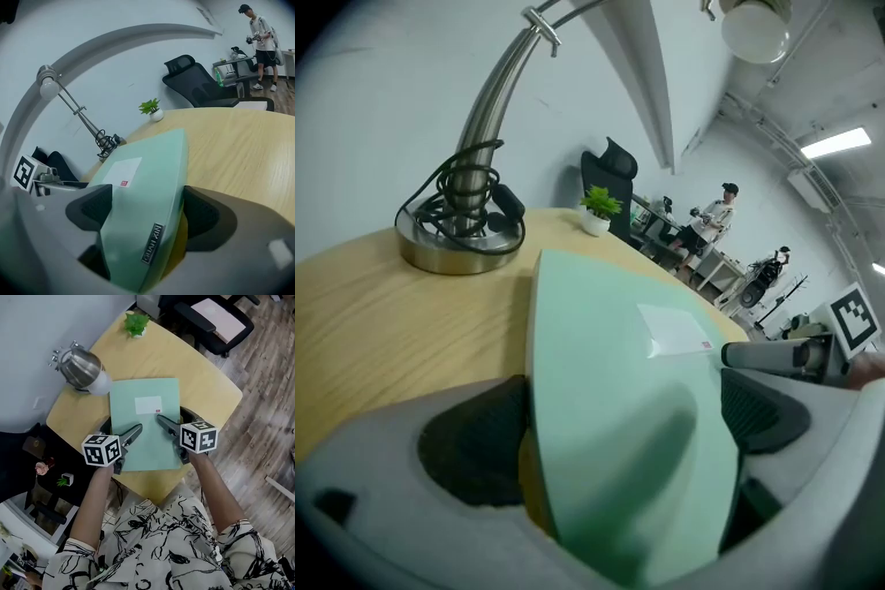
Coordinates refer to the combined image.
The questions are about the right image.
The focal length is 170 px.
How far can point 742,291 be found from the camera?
188.6 centimetres

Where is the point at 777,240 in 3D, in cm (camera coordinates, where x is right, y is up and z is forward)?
(375.5, 114.1, 220.6)

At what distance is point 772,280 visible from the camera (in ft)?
5.141

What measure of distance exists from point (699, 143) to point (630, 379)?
13.621ft

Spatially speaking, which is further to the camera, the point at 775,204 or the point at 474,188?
the point at 775,204

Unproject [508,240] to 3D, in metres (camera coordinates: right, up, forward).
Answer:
(-0.088, 0.057, 0.178)

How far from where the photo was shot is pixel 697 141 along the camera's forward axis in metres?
2.111

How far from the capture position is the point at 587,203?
334 mm

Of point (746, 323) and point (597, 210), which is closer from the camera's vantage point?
point (597, 210)

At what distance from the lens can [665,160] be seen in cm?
200.1

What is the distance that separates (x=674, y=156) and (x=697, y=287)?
2.171 metres

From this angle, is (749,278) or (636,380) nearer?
(636,380)

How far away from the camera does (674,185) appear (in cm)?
286.1

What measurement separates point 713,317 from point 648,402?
0.330 metres

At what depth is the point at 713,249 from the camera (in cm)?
277.0

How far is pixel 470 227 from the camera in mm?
164

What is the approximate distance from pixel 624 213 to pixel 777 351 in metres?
1.144
